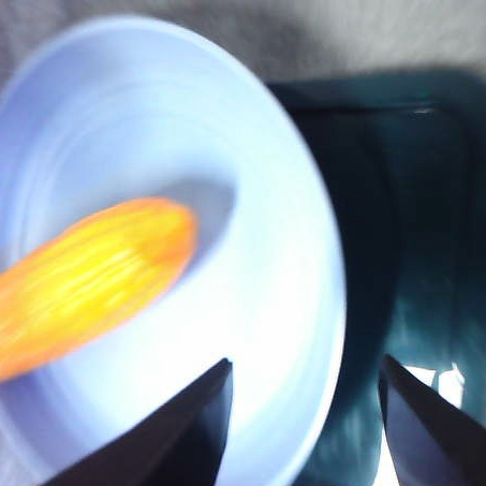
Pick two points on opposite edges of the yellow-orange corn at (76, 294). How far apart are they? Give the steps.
Physical size: about 4.3 cm
Edges: (44, 245), (102, 334)
Apparent size = sqrt((102 - 44)^2 + (334 - 245)^2) = 106 px
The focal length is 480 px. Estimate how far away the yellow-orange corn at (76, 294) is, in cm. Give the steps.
Distance from the camera = focal length * physical size / apparent size = 480 * 4.3 / 106 = 19.5 cm
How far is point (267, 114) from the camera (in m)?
0.158
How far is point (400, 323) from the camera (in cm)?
17.0
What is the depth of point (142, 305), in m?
0.193
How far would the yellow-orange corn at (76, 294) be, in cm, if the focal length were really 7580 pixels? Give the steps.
Distance from the camera = focal length * physical size / apparent size = 7580 * 4.3 / 106 = 307.5 cm
